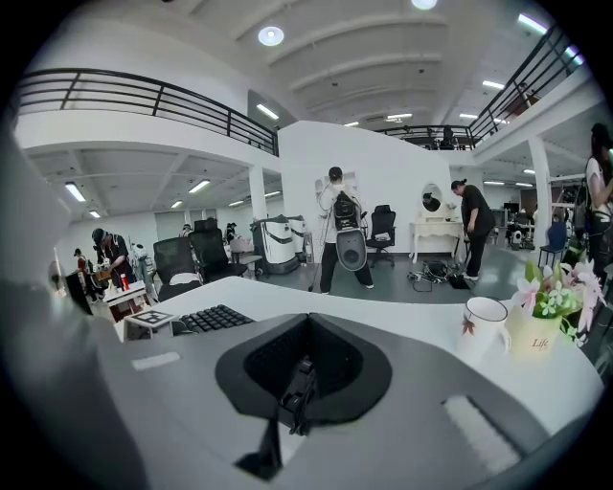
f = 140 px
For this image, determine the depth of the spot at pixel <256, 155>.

approx. 282 centimeters

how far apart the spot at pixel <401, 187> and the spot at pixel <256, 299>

approx. 313 centimeters

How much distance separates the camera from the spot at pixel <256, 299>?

approx. 47 centimeters

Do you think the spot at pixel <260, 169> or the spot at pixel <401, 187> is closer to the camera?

the spot at pixel <401, 187>

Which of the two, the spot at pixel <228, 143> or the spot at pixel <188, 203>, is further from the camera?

the spot at pixel <188, 203>

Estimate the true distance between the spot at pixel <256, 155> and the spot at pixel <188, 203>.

approx. 394 centimeters

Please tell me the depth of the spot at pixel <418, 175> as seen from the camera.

approx. 229 centimeters

